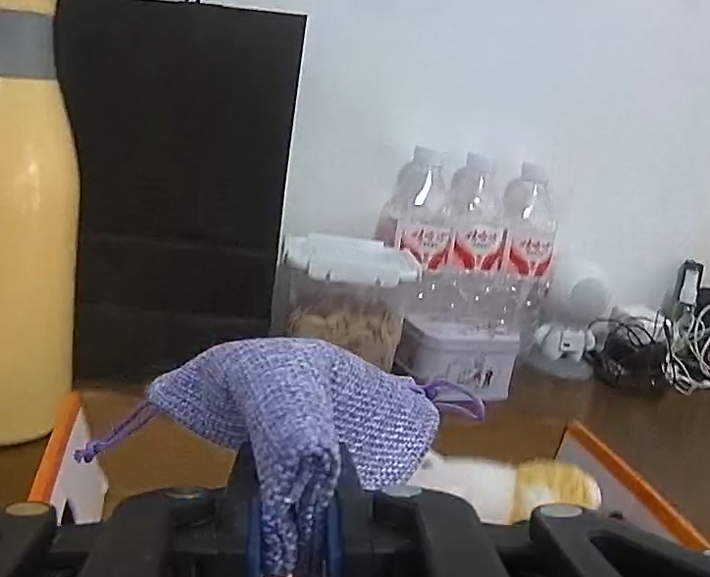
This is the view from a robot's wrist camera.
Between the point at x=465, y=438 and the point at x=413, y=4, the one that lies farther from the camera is the point at x=413, y=4.
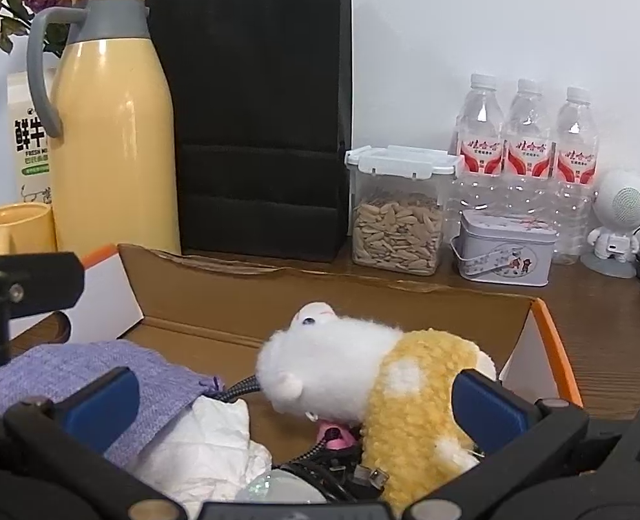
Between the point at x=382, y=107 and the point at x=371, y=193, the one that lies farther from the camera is the point at x=382, y=107.
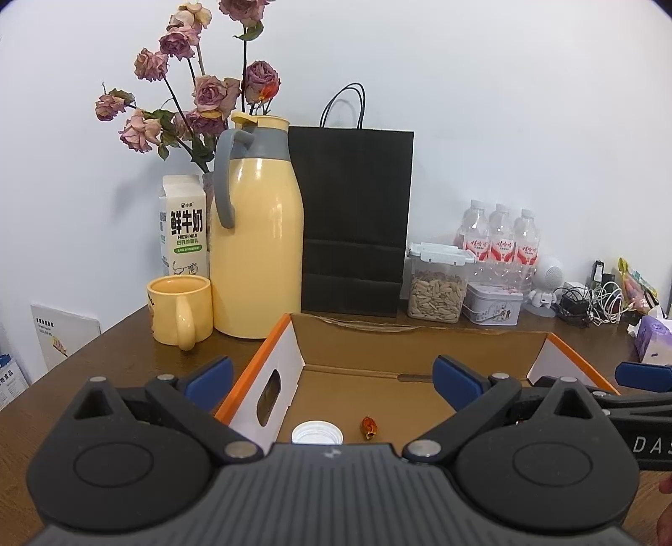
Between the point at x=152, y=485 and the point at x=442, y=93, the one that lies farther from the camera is the point at x=442, y=93.
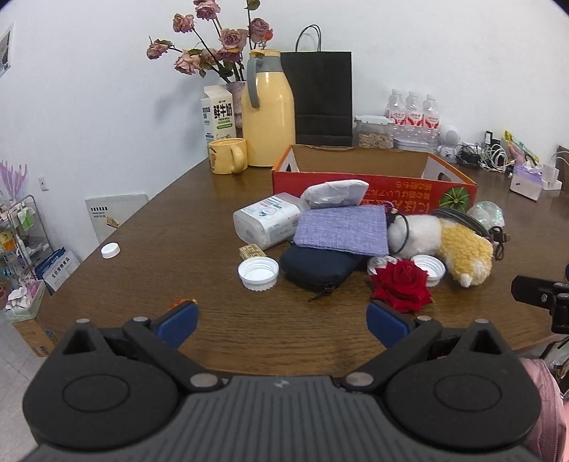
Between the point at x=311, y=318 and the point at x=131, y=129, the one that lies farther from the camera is the point at x=131, y=129.
